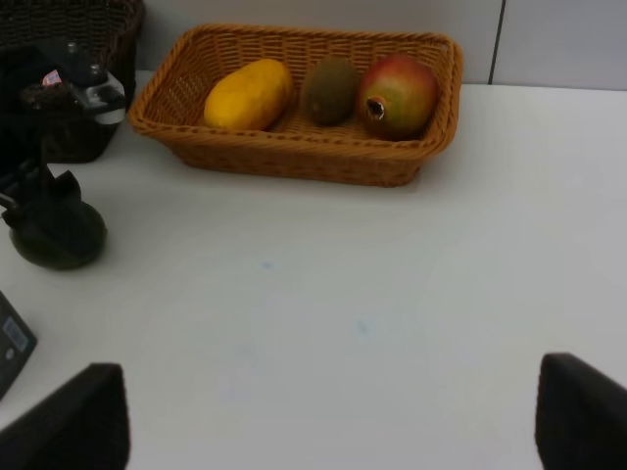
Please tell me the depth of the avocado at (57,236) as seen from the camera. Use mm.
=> 471mm
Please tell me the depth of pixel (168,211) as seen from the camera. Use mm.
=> 559mm
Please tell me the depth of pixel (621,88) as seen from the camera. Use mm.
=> 647mm
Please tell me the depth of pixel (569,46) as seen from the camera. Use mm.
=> 629mm
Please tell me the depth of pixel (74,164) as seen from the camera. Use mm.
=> 620mm
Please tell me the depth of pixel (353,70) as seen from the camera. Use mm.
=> 608mm
